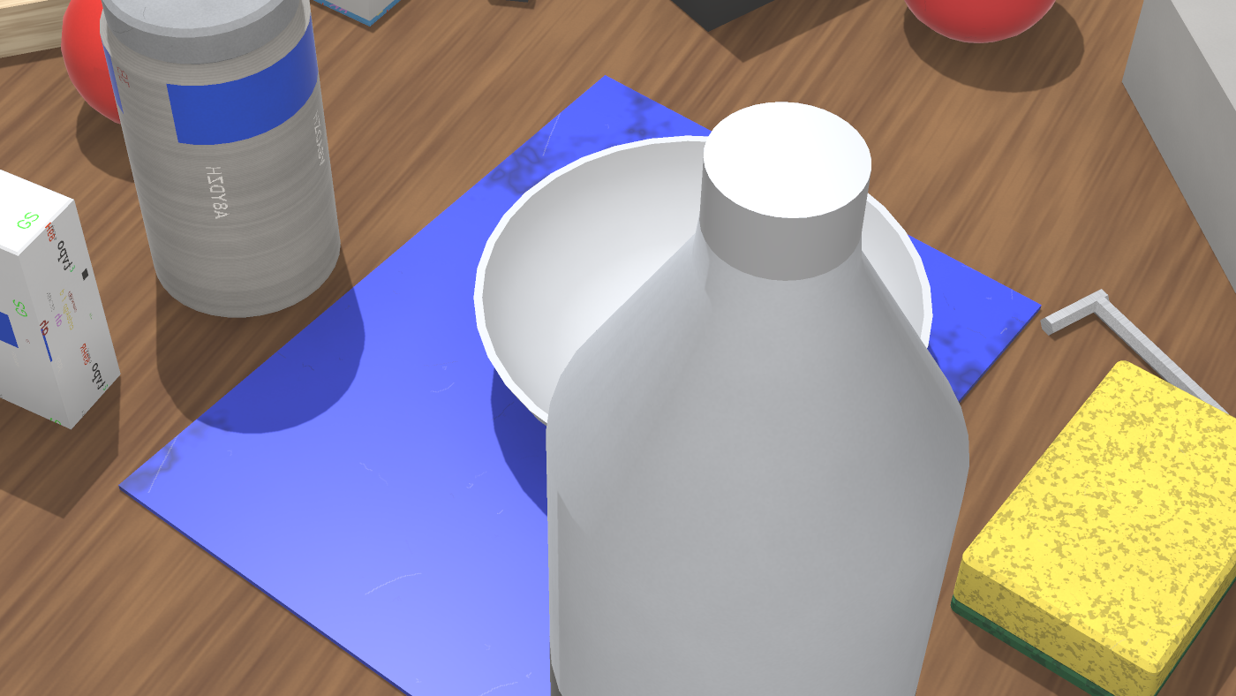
**Question:** What's the depth to the hex key located at (1129, 337)?
Options: 1232 mm | 739 mm
**Answer:** 739 mm

**Question:** Depth estimate for the point at (893, 268), please.
Options: 724 mm | 406 mm
**Answer:** 724 mm

**Question:** Calculate the distance from the bottle located at (754, 448) to the hex key located at (1129, 337).
Options: 401 mm | 203 mm | 792 mm | 1564 mm
**Answer:** 401 mm

**Question:** Tell me how far into the scene the bottle located at (754, 448) sits, measured from the camera.
Options: 554 mm | 374 mm | 252 mm
**Answer:** 374 mm

